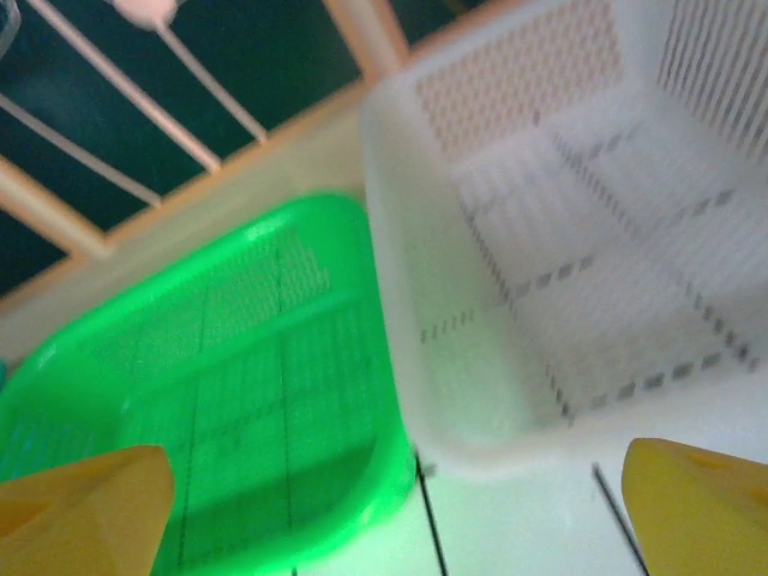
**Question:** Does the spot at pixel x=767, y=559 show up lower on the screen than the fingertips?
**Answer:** Yes.

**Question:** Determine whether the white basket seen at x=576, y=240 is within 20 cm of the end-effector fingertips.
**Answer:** no

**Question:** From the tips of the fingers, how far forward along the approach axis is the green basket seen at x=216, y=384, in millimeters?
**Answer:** 283 mm more.

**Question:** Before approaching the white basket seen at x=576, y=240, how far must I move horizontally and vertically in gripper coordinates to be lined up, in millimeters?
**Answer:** It's 136 mm to the right and 46 mm down.

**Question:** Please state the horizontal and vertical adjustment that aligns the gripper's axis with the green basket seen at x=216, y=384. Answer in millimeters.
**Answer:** The alignment correction needed for the green basket seen at x=216, y=384 in gripper coordinates is 157 mm to the left and 197 mm down.

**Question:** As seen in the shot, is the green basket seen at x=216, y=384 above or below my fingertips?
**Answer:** The green basket seen at x=216, y=384 appears above the fingertips in the shot.

